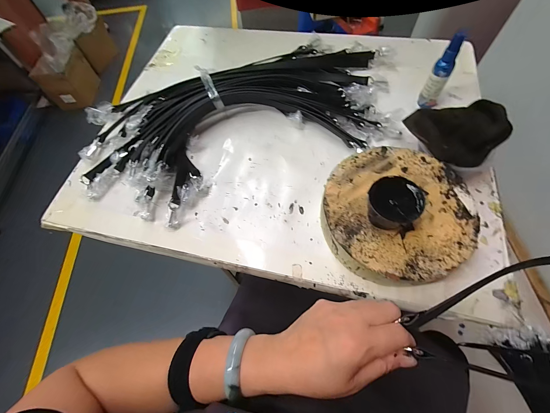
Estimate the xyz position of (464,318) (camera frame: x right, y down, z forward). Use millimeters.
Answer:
(244, 143, 323)

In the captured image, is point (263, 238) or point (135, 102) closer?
point (263, 238)

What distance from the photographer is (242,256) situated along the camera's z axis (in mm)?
384

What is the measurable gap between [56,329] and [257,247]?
56.49 inches

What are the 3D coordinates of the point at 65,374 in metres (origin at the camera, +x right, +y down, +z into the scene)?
(-0.198, 0.159, 0.236)

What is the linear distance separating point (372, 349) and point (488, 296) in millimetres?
244

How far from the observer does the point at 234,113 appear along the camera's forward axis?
524 millimetres

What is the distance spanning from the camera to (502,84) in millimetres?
777

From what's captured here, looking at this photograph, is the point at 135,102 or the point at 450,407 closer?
the point at 450,407

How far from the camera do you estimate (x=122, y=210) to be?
0.44 m

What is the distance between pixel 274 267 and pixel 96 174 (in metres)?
0.36

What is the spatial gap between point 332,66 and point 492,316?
51.2 cm

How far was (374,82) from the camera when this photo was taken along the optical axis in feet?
1.66

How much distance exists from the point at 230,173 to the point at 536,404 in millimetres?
916

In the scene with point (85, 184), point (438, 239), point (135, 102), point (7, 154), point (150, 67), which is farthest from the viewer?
point (7, 154)

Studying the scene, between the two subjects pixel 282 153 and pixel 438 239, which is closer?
pixel 438 239

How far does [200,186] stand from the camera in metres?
0.43

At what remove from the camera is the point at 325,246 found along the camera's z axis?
380mm

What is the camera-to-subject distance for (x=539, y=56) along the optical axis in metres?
0.67

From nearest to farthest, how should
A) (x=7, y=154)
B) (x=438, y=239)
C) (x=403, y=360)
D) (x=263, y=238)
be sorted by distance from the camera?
(x=403, y=360)
(x=438, y=239)
(x=263, y=238)
(x=7, y=154)

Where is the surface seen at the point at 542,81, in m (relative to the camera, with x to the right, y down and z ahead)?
(0.727, -0.340, 0.682)

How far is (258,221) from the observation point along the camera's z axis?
1.343 feet

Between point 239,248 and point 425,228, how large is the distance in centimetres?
26.2
